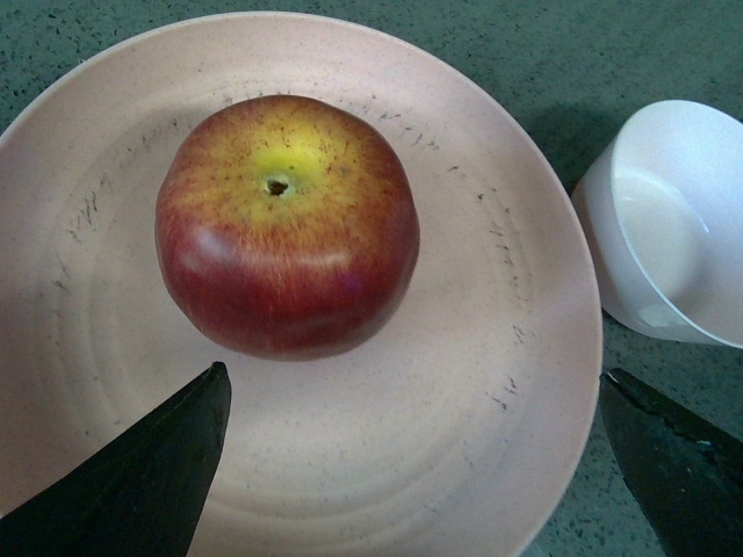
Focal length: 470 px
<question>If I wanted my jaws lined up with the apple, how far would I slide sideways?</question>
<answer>2.9 centimetres to the left, more or less.</answer>
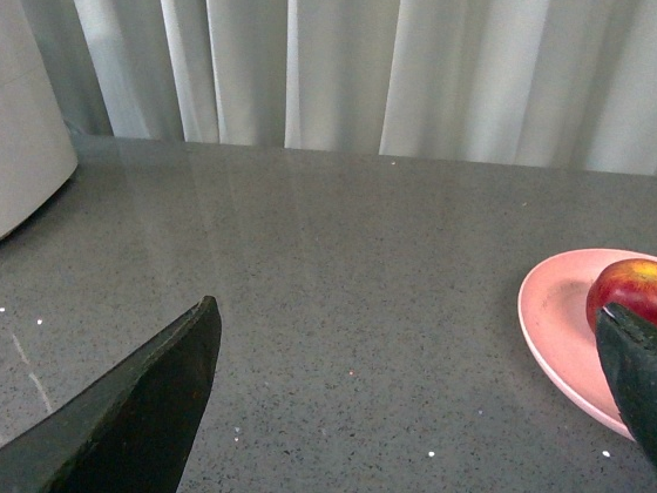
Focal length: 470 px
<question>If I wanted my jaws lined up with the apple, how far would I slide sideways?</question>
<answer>21.4 centimetres to the right, more or less.</answer>
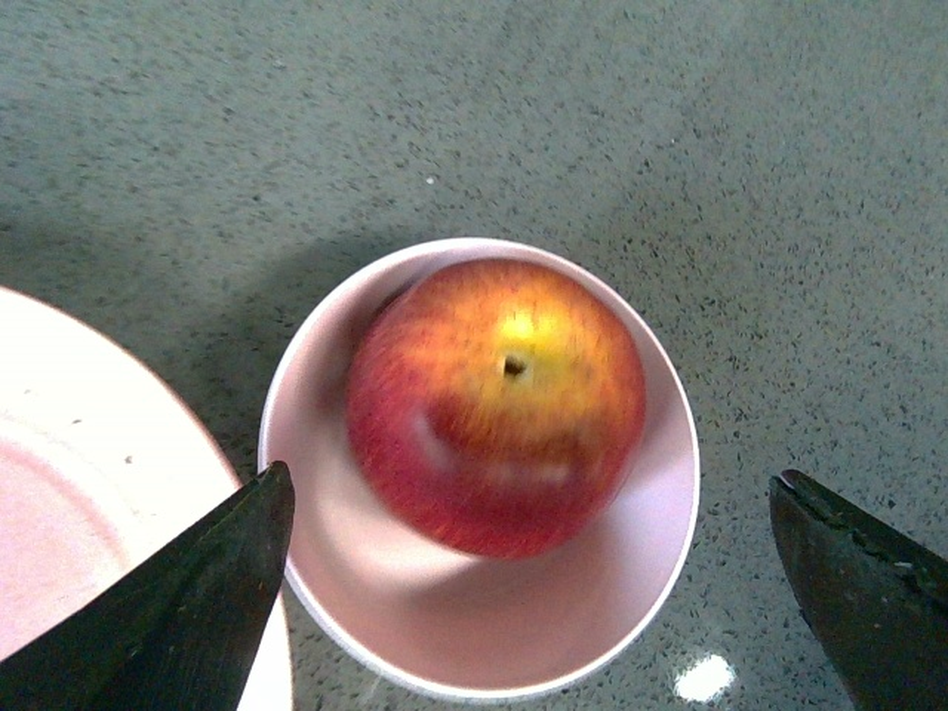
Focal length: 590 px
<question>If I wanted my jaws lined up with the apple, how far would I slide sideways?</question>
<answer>0.4 centimetres to the left, more or less.</answer>
